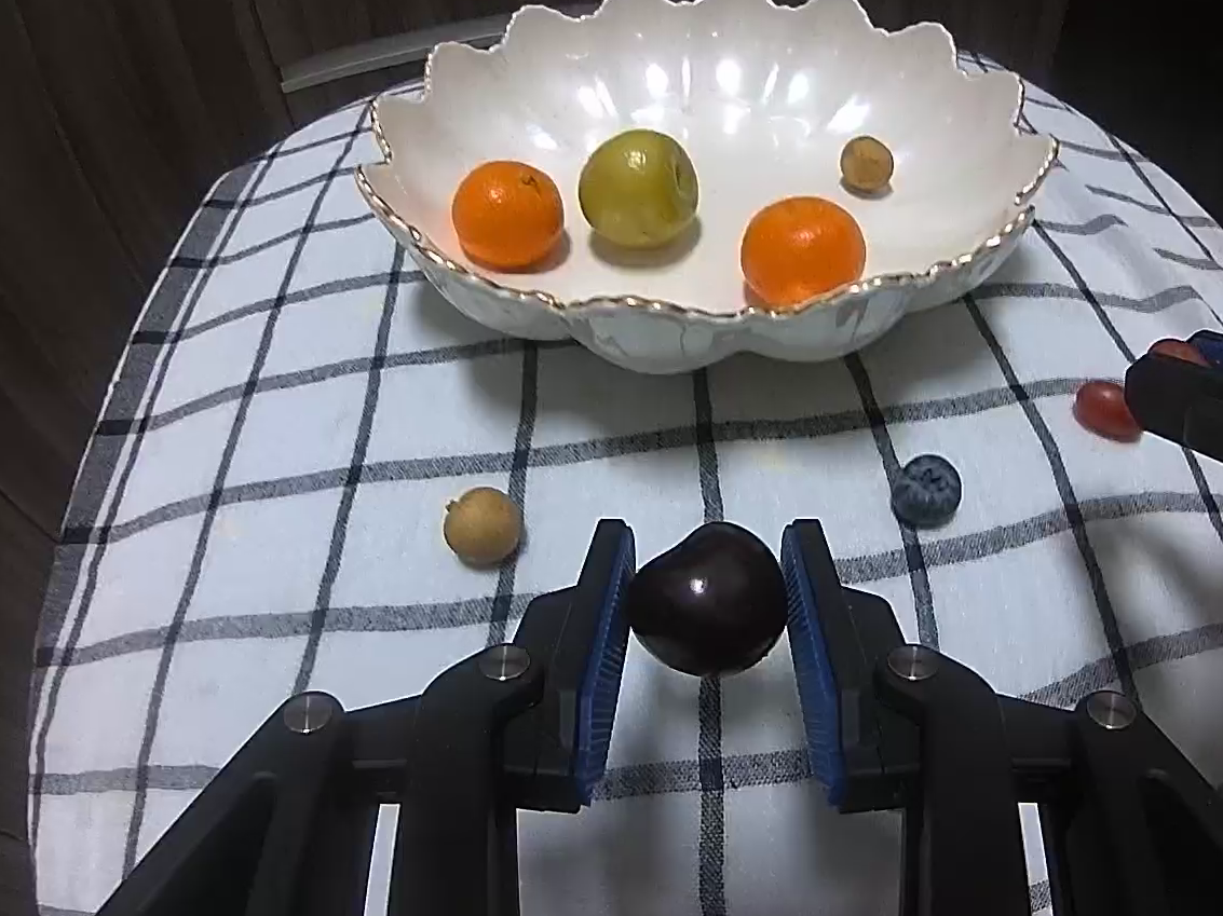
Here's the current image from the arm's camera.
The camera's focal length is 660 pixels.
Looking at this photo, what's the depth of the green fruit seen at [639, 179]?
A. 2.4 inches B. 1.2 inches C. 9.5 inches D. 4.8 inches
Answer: C
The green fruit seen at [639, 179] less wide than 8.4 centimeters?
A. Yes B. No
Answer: A
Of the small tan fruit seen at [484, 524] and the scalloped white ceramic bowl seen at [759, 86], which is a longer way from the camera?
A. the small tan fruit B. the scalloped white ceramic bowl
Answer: B
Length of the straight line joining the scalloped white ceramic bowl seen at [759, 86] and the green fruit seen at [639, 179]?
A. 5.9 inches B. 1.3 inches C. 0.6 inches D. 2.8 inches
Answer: A
